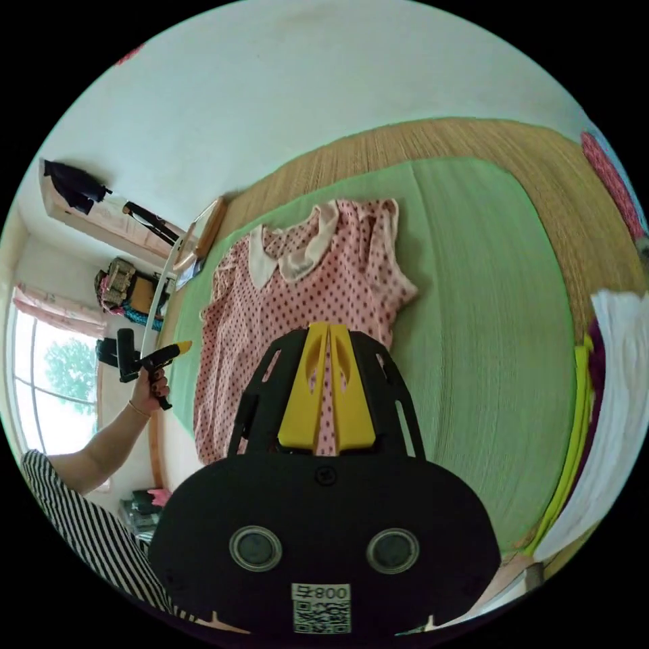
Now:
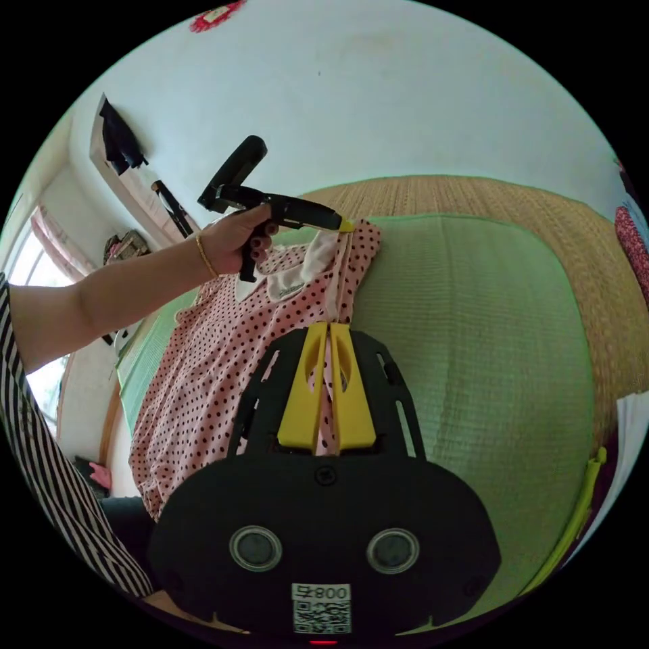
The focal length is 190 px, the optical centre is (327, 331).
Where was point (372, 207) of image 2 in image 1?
[349, 167]
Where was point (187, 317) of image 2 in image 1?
[211, 313]
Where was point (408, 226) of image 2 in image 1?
[386, 182]
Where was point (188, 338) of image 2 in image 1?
[220, 331]
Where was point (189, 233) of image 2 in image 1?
[175, 239]
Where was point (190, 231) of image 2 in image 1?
[175, 236]
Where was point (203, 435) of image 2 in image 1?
hidden
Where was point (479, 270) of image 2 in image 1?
[454, 209]
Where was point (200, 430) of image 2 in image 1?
hidden
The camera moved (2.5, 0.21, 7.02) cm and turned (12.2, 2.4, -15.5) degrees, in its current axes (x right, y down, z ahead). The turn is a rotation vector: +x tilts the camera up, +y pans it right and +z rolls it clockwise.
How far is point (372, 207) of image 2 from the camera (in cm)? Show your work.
Match in image 1: (349, 167)
Lens distortion: too large to triangulate
Depth ≈ 42.0 cm
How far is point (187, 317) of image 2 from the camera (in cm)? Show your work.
Match in image 1: (211, 313)
Lens distortion: too large to triangulate
Depth ≈ 45.6 cm
